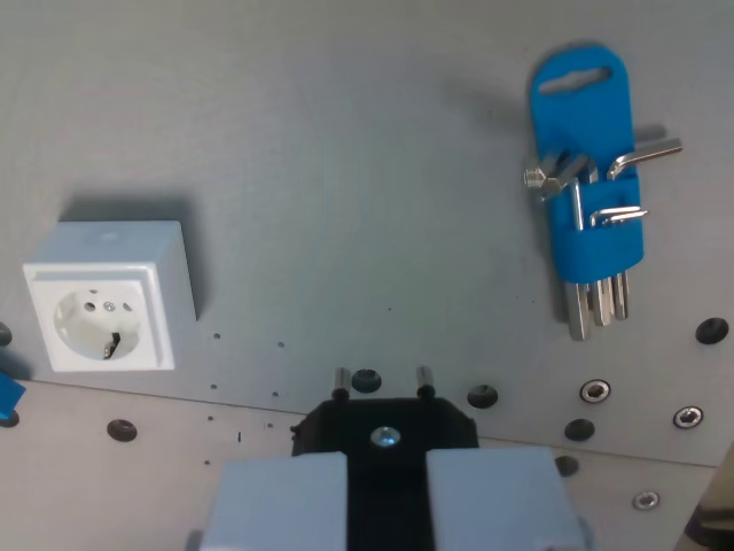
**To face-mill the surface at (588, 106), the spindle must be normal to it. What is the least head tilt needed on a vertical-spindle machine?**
8 deg

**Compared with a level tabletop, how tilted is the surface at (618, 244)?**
22 deg

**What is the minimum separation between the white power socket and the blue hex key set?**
16.7 cm

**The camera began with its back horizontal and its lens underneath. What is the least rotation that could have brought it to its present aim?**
29 deg

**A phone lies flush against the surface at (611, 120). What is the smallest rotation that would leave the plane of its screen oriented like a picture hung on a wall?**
82 deg

